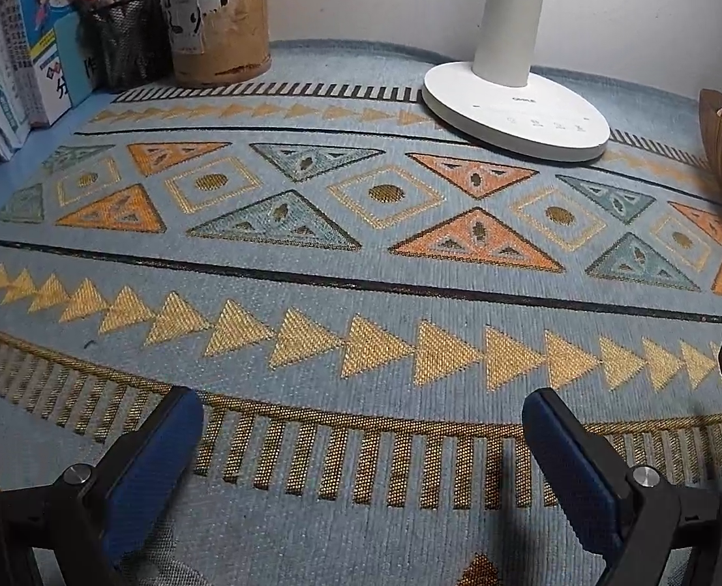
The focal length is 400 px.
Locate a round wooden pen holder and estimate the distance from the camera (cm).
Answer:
[219,18], 25.7 cm

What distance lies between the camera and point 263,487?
0.374 feet

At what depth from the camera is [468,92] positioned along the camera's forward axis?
0.883 feet

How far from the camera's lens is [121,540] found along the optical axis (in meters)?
0.059

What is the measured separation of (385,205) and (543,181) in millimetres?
108

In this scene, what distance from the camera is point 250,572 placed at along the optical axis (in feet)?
0.315

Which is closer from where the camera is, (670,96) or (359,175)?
(359,175)

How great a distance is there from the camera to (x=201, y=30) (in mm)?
262

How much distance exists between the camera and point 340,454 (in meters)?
0.123

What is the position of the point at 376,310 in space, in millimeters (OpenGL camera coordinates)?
(6, -7, -161)

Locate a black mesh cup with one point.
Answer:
(128, 31)

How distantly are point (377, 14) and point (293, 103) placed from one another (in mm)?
150

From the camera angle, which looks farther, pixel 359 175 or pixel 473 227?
pixel 359 175

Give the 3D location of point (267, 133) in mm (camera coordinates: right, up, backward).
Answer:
(-63, 107, -250)

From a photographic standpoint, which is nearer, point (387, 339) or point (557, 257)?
point (387, 339)

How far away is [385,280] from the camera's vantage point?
17.1 centimetres

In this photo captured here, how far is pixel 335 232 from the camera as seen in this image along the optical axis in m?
0.189

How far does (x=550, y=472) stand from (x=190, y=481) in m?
0.109

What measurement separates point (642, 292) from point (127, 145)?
34.3cm
